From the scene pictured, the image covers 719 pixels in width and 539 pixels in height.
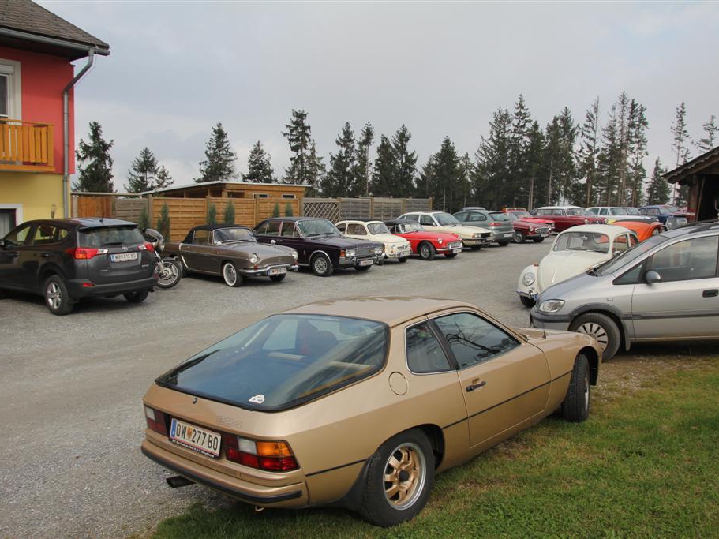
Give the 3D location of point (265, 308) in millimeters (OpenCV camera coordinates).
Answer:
(-1997, 838, 12647)

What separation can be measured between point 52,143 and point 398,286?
376 inches

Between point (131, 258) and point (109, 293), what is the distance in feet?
2.64

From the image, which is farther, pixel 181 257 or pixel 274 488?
pixel 181 257

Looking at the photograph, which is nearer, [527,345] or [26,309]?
[527,345]

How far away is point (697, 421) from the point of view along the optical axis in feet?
16.8

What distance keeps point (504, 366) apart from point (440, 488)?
1013 mm

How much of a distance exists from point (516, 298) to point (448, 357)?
31.0ft

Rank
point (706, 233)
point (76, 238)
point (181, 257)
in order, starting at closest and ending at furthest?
point (706, 233), point (76, 238), point (181, 257)

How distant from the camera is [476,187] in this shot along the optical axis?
74.2m

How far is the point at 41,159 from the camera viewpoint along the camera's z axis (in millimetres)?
14980

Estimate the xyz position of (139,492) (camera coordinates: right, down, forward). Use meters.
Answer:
(-1.64, 1.65, 4.42)

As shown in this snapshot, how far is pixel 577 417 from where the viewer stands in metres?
5.27

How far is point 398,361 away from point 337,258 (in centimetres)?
1354

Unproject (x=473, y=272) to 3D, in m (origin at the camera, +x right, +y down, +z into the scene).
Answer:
(3.44, 0.09, 17.97)

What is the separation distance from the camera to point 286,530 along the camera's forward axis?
3.56 m

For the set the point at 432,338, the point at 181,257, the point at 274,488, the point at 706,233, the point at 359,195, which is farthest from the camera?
the point at 359,195

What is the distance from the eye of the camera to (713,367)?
7.14 meters

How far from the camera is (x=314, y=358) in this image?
3.80m

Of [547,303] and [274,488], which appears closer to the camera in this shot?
[274,488]

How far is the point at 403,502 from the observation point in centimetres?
367

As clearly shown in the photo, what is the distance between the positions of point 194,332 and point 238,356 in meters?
6.53

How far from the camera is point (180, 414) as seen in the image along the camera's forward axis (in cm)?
363
